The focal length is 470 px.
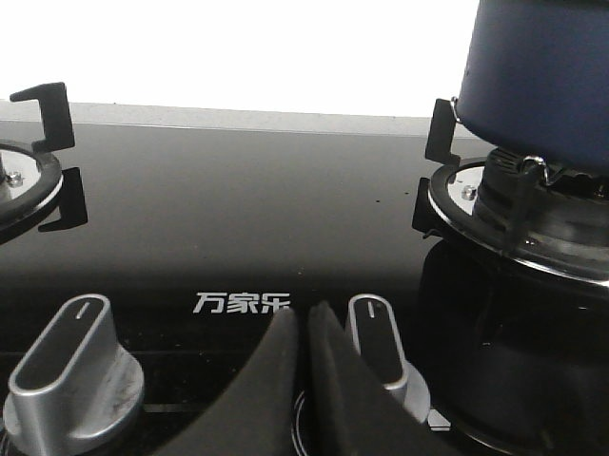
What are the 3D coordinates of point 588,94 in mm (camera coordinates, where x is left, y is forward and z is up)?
(-133, 223, 54)

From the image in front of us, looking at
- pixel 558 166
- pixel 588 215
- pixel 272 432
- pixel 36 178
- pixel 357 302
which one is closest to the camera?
pixel 272 432

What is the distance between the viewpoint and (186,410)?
175 mm

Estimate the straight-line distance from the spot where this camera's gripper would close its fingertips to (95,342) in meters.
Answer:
0.07

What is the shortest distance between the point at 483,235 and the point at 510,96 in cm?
8.4

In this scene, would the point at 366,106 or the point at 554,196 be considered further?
the point at 366,106

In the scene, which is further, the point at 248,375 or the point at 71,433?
the point at 71,433

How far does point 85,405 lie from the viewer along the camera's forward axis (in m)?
0.14

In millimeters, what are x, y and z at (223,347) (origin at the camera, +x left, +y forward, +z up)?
(36, 205, -60)

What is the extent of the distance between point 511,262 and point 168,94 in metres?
0.42

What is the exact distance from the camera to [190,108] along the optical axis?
54.6 centimetres

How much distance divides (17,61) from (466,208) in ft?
1.61

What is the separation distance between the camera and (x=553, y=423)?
182 millimetres

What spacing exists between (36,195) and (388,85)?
1.297ft

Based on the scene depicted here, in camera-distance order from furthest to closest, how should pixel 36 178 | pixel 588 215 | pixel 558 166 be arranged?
pixel 36 178 > pixel 588 215 > pixel 558 166

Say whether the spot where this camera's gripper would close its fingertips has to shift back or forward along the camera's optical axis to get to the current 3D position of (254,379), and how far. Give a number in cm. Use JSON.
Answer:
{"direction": "back", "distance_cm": 3.7}

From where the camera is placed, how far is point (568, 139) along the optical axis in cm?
23.3

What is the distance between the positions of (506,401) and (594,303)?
97 mm

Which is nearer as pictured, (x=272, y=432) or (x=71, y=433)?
(x=272, y=432)

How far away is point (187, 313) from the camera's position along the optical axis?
0.731ft

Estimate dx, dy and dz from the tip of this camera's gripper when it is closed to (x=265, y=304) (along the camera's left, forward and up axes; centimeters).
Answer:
(1.9, 11.6, -1.4)

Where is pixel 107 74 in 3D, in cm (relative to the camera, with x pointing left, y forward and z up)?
(22.1, 52.7, 15.0)

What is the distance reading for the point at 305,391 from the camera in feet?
0.36

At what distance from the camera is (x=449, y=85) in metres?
0.56

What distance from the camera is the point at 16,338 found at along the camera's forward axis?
204 mm

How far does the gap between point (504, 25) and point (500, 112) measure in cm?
4.5

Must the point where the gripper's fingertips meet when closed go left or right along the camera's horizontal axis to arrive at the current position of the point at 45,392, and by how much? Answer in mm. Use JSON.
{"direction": "left", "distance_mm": 70}
